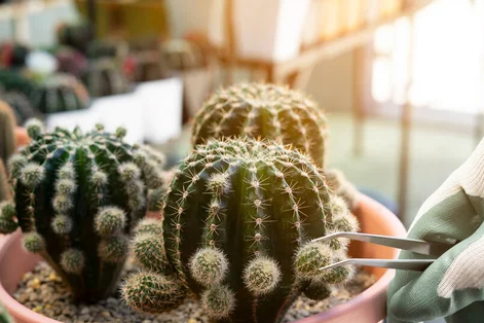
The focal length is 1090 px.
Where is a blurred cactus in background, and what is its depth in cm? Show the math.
Location: (263, 118)
Opposite edges: (199, 110), (326, 127)
Span in pixels = √((326 - 199)² + (127 - 110)²) = 128 px
True span ≈ 9.4 cm
Distance = focal length · true span / span in pixels = 1090 · 9.4 / 128 = 80.0 cm
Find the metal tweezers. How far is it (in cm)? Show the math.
Location: (394, 244)
Opposite edges: (312, 242), (453, 245)
Span in pixels = √((453 - 312)² + (245 - 242)²) = 141 px
True span ≈ 8.8 cm
Distance = focal length · true span / span in pixels = 1090 · 8.8 / 141 = 68.0 cm
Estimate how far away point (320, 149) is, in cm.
81.6
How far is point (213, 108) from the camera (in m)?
0.817
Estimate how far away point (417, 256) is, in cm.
69.2
